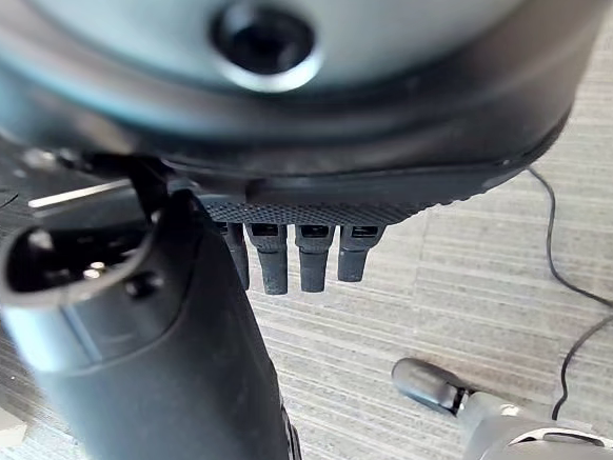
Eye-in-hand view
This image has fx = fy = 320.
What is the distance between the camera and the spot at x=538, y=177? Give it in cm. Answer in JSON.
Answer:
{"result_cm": 60.0}
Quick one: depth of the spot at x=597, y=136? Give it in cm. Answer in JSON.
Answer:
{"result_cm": 58.9}
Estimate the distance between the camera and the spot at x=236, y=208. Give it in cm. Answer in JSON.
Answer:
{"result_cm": 8.7}
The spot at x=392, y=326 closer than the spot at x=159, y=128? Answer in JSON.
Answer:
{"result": false}
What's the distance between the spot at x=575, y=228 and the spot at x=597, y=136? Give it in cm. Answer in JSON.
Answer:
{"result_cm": 18.0}
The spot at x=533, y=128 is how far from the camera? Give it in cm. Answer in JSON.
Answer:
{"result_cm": 6.4}
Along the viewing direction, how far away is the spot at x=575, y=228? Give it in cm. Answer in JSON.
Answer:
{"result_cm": 56.4}
